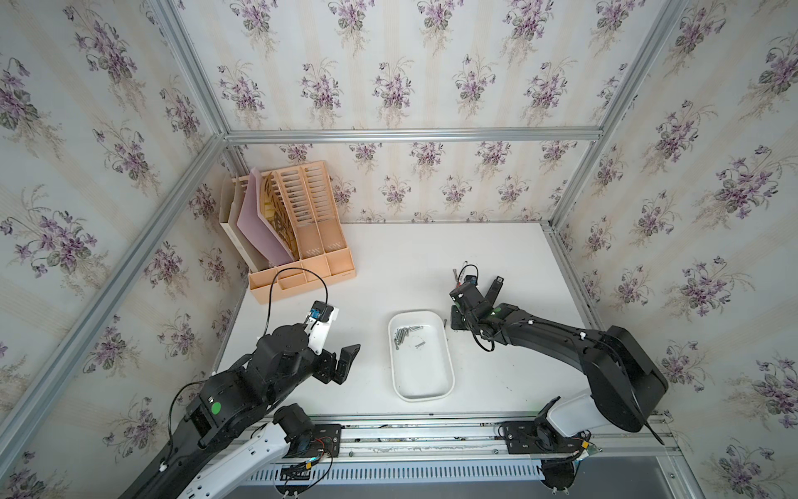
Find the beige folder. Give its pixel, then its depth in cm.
(233, 190), 88.6 cm
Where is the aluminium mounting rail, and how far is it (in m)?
(395, 440), 0.758 m
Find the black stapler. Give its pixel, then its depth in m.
(493, 292), 0.997 m
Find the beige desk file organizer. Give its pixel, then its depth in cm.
(301, 201), 111.2 cm
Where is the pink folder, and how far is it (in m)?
(248, 218), 0.839 m
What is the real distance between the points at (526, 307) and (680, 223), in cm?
44.6
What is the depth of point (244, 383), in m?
0.459
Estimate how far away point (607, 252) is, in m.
1.009
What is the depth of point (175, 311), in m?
0.785
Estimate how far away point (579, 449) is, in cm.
73.4
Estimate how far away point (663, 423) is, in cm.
78.8
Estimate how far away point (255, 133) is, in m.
0.962
